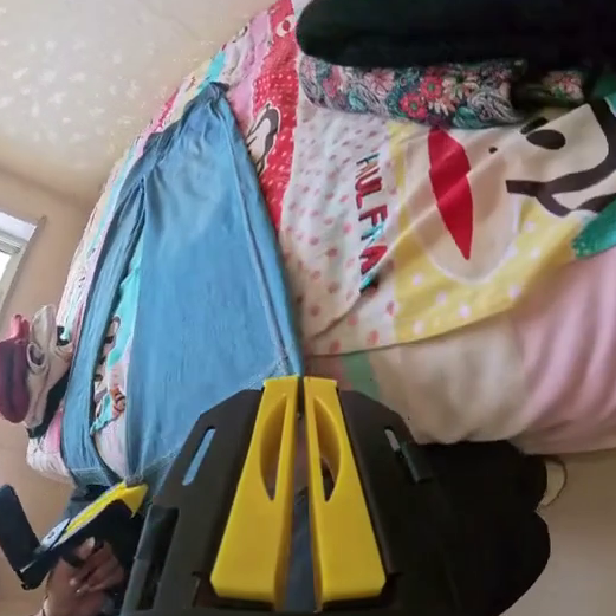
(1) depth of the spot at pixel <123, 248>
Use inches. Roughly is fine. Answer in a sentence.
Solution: The spot at pixel <123, 248> appears at a camera distance of 30 in.
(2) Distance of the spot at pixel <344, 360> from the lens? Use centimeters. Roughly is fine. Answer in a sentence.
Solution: Relative to the camera, the spot at pixel <344, 360> sits at a depth of 24 cm.
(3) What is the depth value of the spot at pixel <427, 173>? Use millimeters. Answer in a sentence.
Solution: In this image, the depth of the spot at pixel <427, 173> is roughly 254 mm.
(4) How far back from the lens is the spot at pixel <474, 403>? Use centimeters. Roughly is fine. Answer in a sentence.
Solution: The spot at pixel <474, 403> lies at roughly 19 cm from the camera.
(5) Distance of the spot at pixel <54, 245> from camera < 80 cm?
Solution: Nope.
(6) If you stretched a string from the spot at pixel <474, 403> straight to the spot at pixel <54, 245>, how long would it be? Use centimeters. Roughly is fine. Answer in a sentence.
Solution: The spot at pixel <474, 403> and the spot at pixel <54, 245> sit about 248 cm from each other.
